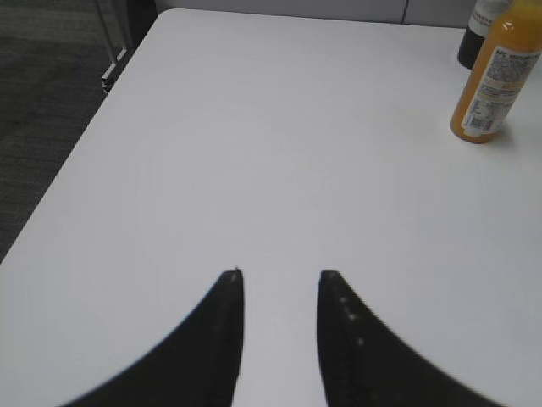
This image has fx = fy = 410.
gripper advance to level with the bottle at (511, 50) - 32 centimetres
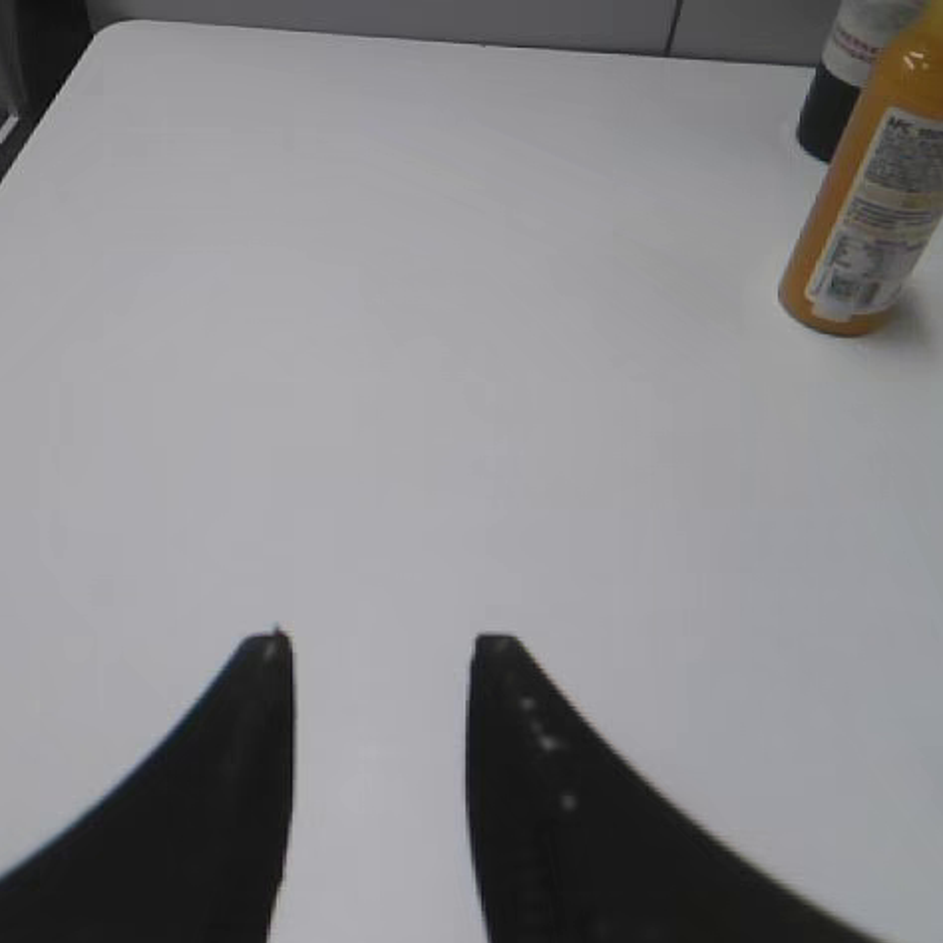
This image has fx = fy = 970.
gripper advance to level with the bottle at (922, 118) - 32 centimetres
